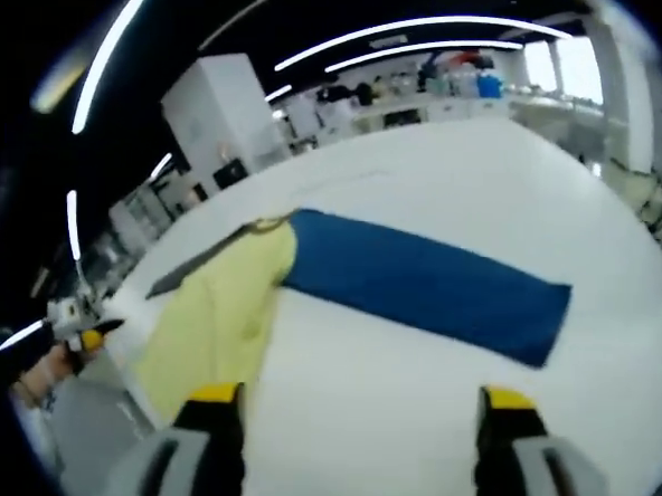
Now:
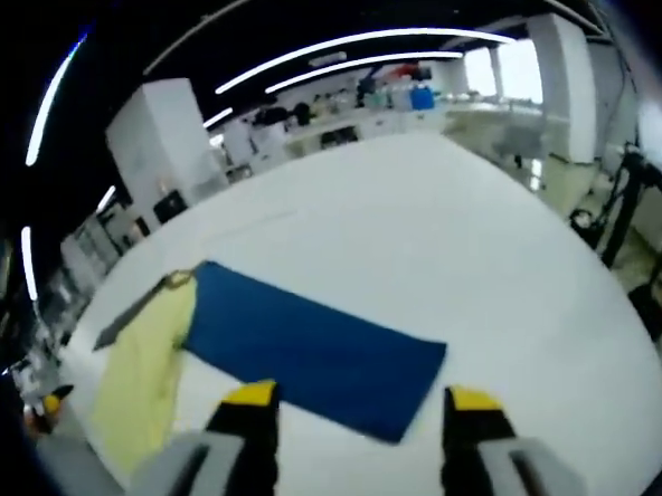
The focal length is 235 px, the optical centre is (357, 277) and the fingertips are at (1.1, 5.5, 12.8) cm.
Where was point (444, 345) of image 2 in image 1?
[568, 288]
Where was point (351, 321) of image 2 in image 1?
[476, 259]
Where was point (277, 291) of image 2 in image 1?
[393, 231]
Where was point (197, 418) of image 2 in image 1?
[302, 352]
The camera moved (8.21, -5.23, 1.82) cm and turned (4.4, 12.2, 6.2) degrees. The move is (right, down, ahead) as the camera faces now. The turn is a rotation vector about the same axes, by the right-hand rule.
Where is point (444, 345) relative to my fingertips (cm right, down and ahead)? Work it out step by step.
Match in image 1: (568, 288)
Lens distortion: too large to triangulate
Depth by eye ≈ 17.7 cm
Right of the camera ≈ 7.1 cm
Down from the camera ≈ 5.6 cm
From the fingertips = (right, down, depth) − fingertips = (7.1, 5.6, 17.7) − (1.1, 5.5, 12.8) = (6.0, 0.1, 4.9) cm
Would the fingertips close on that exact spot? no
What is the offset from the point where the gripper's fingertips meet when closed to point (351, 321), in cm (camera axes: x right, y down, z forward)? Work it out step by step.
Match in image 1: (476, 259)
Lens distortion: too large to triangulate
Depth by eye ≈ 22.2 cm
Right of the camera = (x − centre x) × depth / focal length = (351 − 357) × 22.2 / 235 = -0.6 cm
Down from the camera = (y − centre y) × depth / focal length = (321 − 277) × 22.2 / 235 = 4.2 cm
From the fingertips = (right, down, depth) − fingertips = (-0.6, 4.2, 22.2) − (1.1, 5.5, 12.8) = (-1.7, -1.3, 9.4) cm
Would the fingertips close on that exact spot? no
